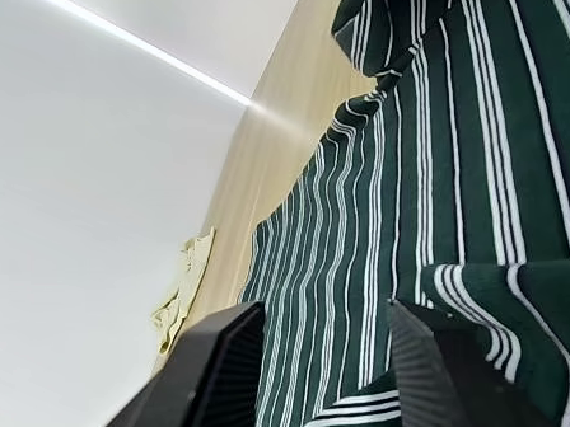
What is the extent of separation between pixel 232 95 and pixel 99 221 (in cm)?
46.1

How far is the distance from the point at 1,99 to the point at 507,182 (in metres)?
0.902

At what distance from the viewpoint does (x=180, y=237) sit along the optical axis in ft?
2.668

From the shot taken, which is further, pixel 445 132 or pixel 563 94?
pixel 445 132

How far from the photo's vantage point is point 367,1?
0.230 metres

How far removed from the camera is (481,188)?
144 millimetres

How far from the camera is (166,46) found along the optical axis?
0.963m

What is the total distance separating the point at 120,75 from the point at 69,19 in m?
0.150

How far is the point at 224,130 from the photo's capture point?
0.972 meters

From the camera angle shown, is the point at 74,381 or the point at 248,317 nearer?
the point at 248,317

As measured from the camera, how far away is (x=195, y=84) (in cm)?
99.1

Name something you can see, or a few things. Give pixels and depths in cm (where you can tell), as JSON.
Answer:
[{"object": "small pale scrap", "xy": [185, 285]}, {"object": "plain white wall", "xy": [43, 189], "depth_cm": 74.3}]

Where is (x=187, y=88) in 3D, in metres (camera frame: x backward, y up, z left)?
(-0.977, 0.288, 0.225)

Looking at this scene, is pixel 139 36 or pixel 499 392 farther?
pixel 139 36

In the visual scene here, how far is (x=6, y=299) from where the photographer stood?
63.9 centimetres

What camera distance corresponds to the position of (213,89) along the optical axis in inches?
39.78

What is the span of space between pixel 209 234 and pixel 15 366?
35.9cm

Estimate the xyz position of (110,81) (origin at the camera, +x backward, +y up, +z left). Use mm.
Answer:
(-897, 272, 367)
